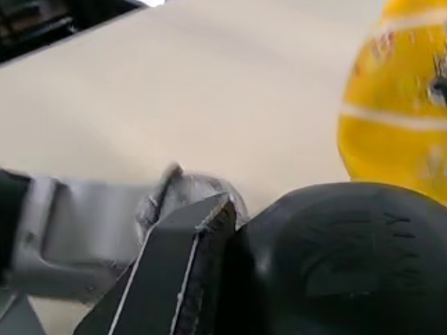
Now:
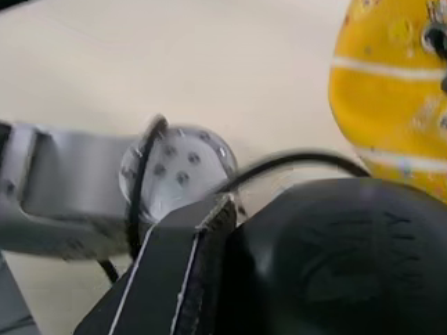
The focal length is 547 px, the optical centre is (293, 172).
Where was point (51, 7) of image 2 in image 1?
[66, 53]
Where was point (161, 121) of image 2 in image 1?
[176, 169]
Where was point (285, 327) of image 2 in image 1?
on the gripper
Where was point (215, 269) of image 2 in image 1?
on the gripper
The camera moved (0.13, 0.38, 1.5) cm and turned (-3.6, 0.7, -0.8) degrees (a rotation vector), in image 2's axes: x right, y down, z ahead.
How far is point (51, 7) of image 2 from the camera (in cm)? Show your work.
Same point in image 1: (66, 53)
Lens distortion: small
Corrected for the turn = (66, 53) rotated by (3.6, -0.7, 0.8) degrees = (56, 12)
Parallax in x = 56 − 51 = 5 px, too small to triangulate
Estimated depth ≈ 66.5 cm
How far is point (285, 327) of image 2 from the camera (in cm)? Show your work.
Same point in image 1: it moves with the camera, so can't triangulate
Estimated depth ≈ 7.3 cm
